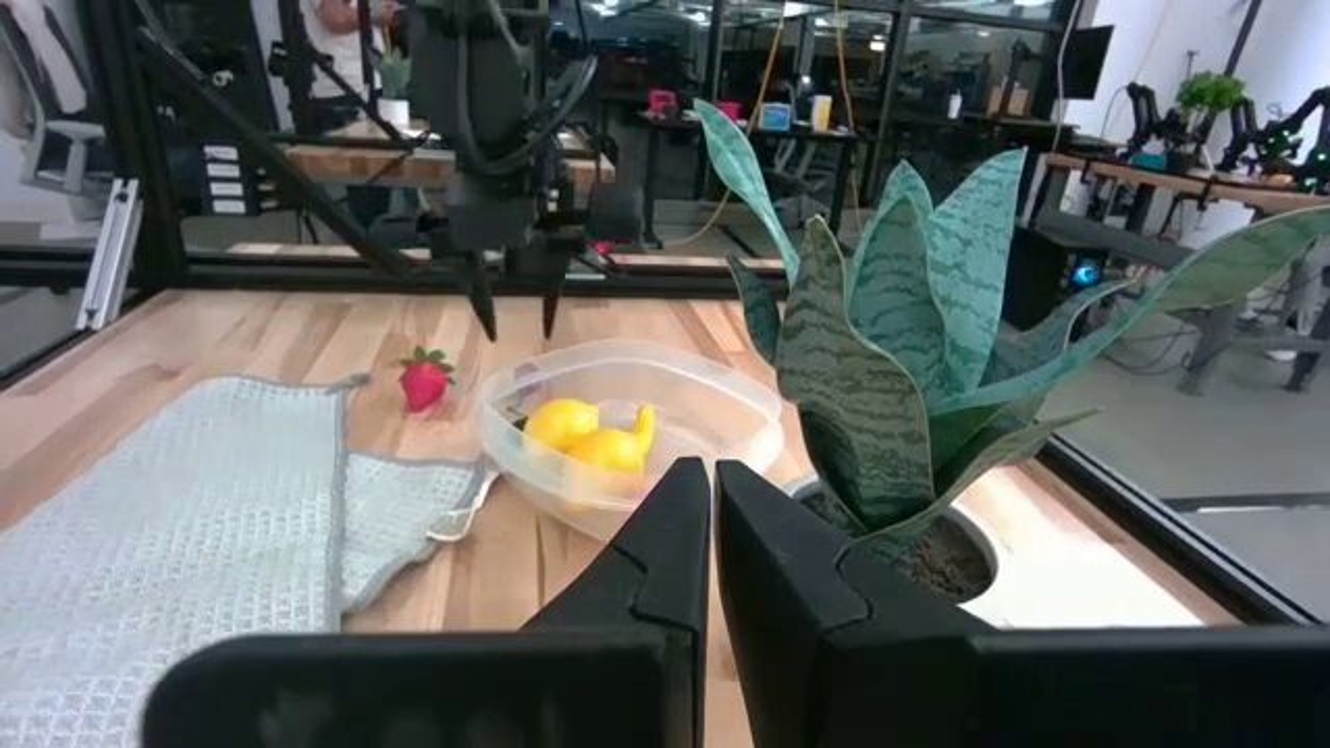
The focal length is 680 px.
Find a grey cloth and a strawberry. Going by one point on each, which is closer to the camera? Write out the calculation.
Grey cloth: at (177, 557), depth ≈ 32.3 cm
Strawberry: at (427, 377), depth ≈ 48.6 cm
Comparison: 32.3 < 48.6
Closer to the camera: grey cloth
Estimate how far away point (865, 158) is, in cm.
405.2
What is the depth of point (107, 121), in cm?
59.8
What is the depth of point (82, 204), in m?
2.80
